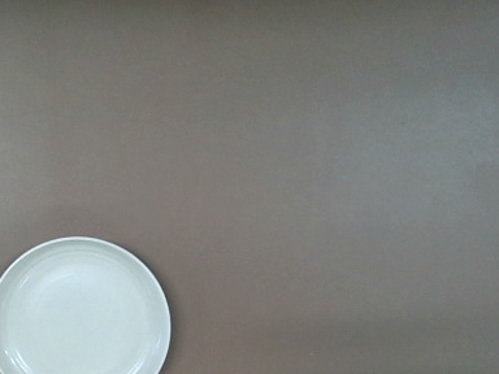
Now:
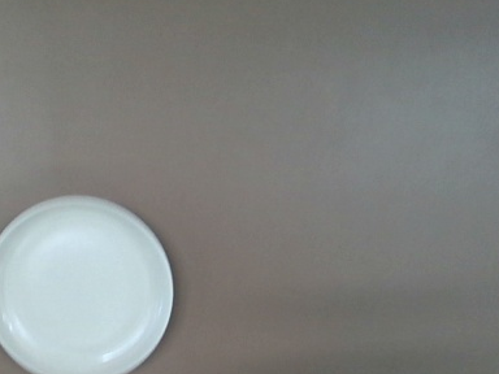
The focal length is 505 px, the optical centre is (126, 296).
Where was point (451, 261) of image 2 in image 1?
[438, 294]
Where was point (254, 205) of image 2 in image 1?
[246, 242]
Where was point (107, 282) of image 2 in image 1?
[106, 317]
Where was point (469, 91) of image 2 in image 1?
[447, 134]
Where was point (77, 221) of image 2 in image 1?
[77, 258]
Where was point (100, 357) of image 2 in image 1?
out of view
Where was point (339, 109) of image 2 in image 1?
[325, 151]
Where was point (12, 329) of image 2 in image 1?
[14, 363]
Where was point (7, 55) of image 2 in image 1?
[10, 103]
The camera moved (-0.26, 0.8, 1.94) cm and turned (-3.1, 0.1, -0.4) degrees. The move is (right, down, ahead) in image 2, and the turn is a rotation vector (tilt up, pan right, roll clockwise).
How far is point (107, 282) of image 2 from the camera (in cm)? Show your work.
Same point in image 1: (106, 317)
Lens distortion: small
With the camera's turn undone = (106, 317) rotated by (3.1, -0.1, 0.4) degrees = (105, 290)
Disparity in y = 290 - 282 = 8 px, too small to triangulate
Estimated depth ~ 54.3 cm
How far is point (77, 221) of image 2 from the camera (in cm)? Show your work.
Same point in image 1: (77, 258)
Lens distortion: small
With the camera's turn undone = (77, 258) rotated by (3.1, -0.1, 0.4) degrees = (76, 230)
Disparity in y = 230 - 221 = 9 px, too small to triangulate
Estimated depth ~ 52.8 cm
